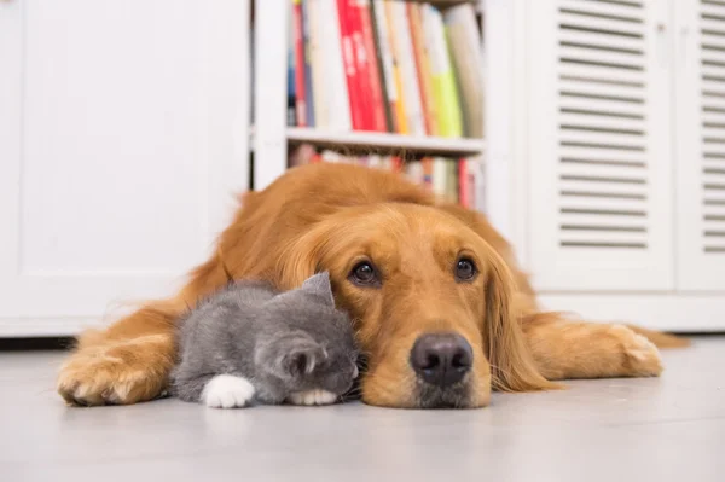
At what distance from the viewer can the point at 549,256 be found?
126 inches

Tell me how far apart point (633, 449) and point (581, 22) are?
261 centimetres

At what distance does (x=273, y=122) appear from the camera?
111 inches

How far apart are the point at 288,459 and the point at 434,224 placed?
0.81m

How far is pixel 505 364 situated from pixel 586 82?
192 centimetres

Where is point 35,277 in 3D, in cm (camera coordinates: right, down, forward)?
(-112, 12, 275)

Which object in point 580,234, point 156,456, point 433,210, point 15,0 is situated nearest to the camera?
point 156,456

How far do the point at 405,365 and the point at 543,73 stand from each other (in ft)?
7.10

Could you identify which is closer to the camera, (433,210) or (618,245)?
(433,210)

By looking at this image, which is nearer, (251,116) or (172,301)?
(172,301)

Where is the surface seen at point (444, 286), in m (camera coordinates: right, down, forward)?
(0.16, 0.09, 1.54)

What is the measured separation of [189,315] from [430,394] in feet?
1.71

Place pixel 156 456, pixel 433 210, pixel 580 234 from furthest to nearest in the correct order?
pixel 580 234
pixel 433 210
pixel 156 456

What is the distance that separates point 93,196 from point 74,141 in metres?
0.20

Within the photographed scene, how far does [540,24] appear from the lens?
10.5 ft

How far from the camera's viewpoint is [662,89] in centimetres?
343

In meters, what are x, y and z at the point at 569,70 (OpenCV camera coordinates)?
(0.84, -0.69, 3.27)

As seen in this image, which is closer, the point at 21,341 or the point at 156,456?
the point at 156,456

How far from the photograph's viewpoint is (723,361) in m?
2.41

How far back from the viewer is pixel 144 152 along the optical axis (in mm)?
2822

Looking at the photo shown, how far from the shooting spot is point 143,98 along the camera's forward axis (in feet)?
9.27

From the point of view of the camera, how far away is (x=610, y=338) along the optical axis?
188 cm

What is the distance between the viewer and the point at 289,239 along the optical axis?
6.07 ft
